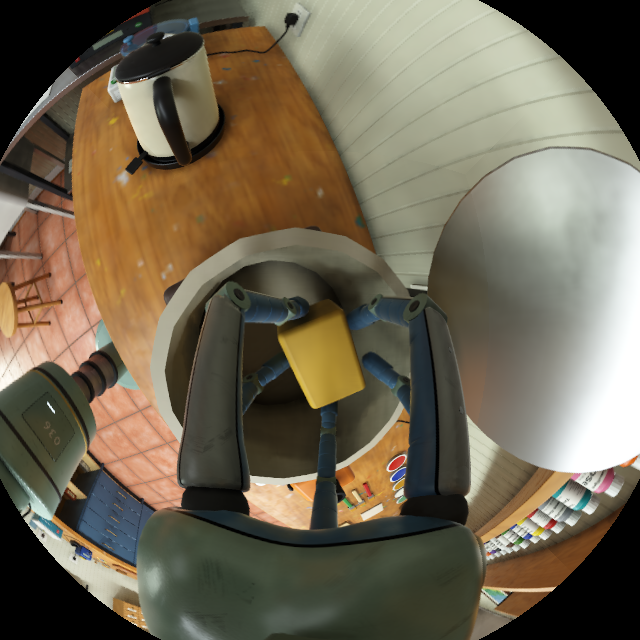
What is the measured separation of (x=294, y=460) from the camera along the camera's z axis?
0.168m

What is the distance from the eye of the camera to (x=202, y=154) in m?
0.266

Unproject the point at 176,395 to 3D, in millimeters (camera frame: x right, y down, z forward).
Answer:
(-98, 51, 118)

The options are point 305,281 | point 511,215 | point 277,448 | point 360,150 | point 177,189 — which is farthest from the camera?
point 360,150

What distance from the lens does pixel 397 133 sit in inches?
8.82

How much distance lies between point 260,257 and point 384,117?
31.7 cm

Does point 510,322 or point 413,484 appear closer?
point 413,484

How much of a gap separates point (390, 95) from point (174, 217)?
405 mm

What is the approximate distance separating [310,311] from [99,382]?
0.860m

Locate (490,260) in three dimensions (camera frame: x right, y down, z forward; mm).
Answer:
(89, -31, 84)

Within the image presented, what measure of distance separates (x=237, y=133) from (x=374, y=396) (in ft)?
1.621

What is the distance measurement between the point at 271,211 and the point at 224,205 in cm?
8.7

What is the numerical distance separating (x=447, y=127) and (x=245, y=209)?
1.119 feet

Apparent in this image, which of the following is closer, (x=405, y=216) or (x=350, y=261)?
(x=350, y=261)

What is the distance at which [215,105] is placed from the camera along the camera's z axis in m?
0.198

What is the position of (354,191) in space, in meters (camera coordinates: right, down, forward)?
(0.073, -0.270, 0.393)

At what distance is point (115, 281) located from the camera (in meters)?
0.264

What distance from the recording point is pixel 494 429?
0.115 m

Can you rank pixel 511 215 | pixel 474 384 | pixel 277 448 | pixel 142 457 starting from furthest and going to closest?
pixel 142 457, pixel 277 448, pixel 474 384, pixel 511 215

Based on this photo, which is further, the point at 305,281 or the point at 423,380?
the point at 305,281

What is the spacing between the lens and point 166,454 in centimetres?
113.3

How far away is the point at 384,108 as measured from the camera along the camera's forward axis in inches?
8.15

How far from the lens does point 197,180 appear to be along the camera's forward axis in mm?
285
